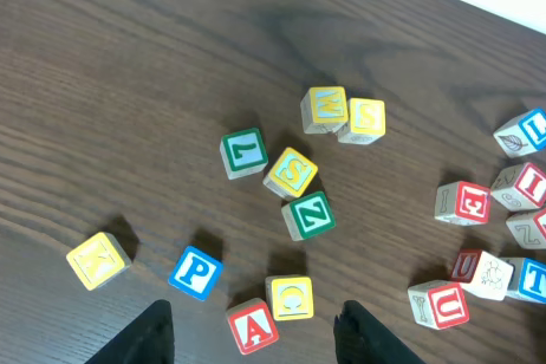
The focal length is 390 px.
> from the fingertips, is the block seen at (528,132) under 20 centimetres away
No.
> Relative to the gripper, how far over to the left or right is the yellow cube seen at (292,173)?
About 3 centimetres to the right, I think.
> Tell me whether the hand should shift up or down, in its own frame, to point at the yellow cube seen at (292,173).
Move down.
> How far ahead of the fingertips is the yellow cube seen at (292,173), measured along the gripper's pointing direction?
20 centimetres in the pointing direction.
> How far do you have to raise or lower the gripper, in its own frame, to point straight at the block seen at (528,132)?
Shift 3 centimetres down.
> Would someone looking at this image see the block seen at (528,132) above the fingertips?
Yes.
